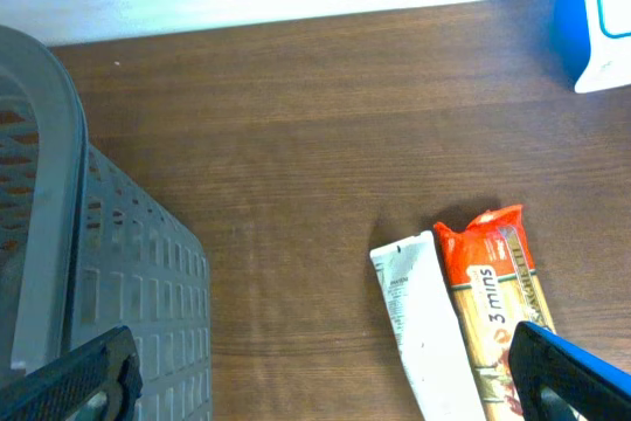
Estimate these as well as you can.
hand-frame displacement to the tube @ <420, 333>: right by 8.7 centimeters, then down by 18.6 centimeters, then forward by 19.7 centimeters
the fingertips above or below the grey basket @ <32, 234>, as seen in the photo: below
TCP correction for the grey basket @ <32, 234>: left by 11.2 centimeters, then up by 0.1 centimeters
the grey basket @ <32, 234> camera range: 14.4 centimeters
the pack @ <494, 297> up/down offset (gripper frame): down by 15.6 centimeters
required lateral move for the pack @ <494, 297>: right
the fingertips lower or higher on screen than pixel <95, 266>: lower
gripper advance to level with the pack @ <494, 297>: 21.2 centimeters
